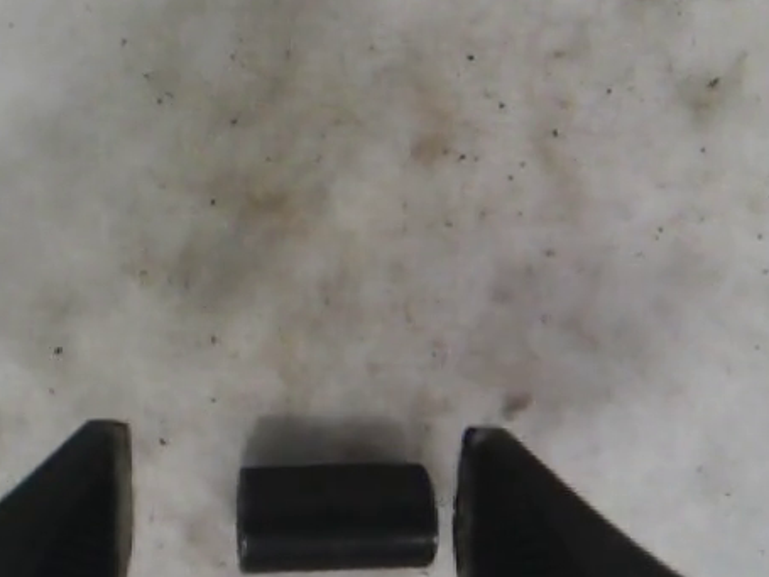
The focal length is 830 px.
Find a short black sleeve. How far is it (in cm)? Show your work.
Position in the image: (337, 516)
Edge pixels: (237, 519), (436, 513)
Apparent size = sqrt((436 - 237)**2 + (519 - 513)**2) = 199 px
True size ~ 3.4 cm
Depth = focal length * true size / apparent size = 830 * 3.4 / 199 = 14.2 cm
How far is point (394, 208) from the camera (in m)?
0.15
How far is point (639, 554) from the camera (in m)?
0.08
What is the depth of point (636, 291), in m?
0.16
